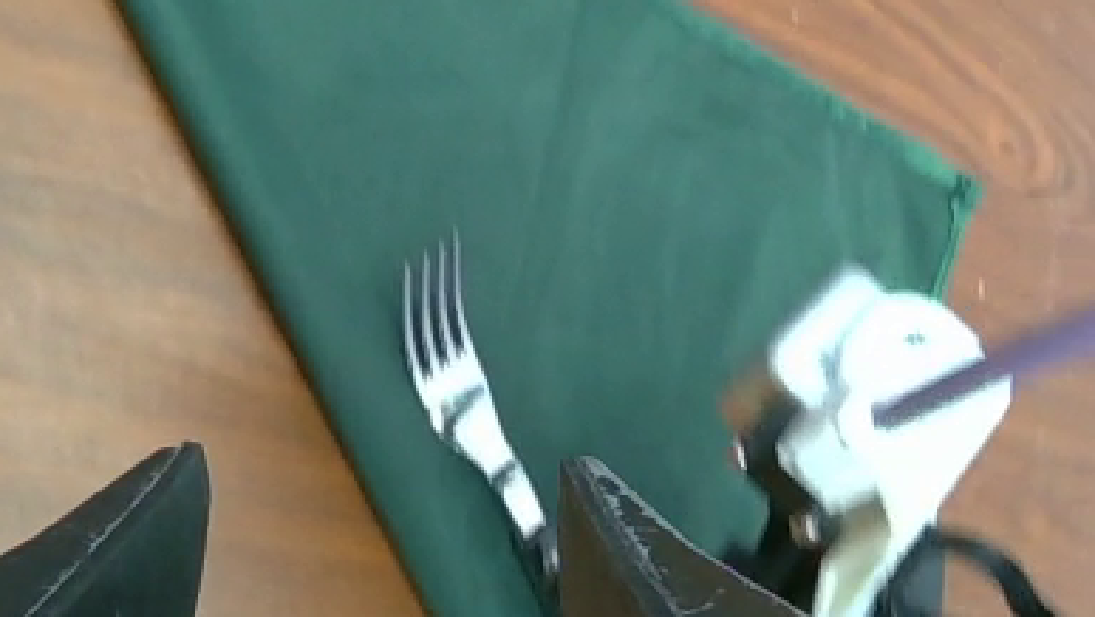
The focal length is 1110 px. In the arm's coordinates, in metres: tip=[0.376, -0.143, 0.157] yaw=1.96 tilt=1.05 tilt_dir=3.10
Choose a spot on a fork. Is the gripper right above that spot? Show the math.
Fork: pixel (437, 343)
Where the gripper would land: (44, 430)
Gap right in the image: about 0.115 m
Gap up in the image: about 0.022 m
Image right, in the arm's axes = (cos(yaw), sin(yaw)) = (cos(1.96), sin(1.96)) = (-0.379, 0.925)
Image up, in the arm's axes = (-sin(yaw), cos(yaw)) = (-0.925, -0.379)
Move = gap right * image right + gap up * image up = 0.115 * (-0.379, 0.925) + 0.022 * (-0.925, -0.379) = (-0.064, 0.098) m
New position = tip + move = (0.376, -0.143) + (-0.064, 0.098) = (0.312, -0.045) m
Distance to move = sqrt((-0.064)^2 + 0.098^2) = 0.117 m
Lined up (within 0.02 m)? 0.117 >= 0.02, so no
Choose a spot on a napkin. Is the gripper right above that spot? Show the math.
Napkin: pixel (400, 60)
Where the gripper would land: (44, 430)
Gap right in the image: about 0.101 m
Gap up in the image: about 0.106 m
Image right, in the arm's axes = (cos(yaw), sin(yaw)) = (cos(1.96), sin(1.96)) = (-0.379, 0.925)
Image up, in the arm's axes = (-sin(yaw), cos(yaw)) = (-0.925, -0.379)
Move = gap right * image right + gap up * image up = 0.101 * (-0.379, 0.925) + 0.106 * (-0.925, -0.379) = (-0.136, 0.053) m
New position = tip + move = (0.376, -0.143) + (-0.136, 0.053) = (0.240, -0.090) m
Distance to move = sqrt((-0.136)^2 + 0.053^2) = 0.146 m
Lined up (within 0.02 m)? 0.146 >= 0.02, so no
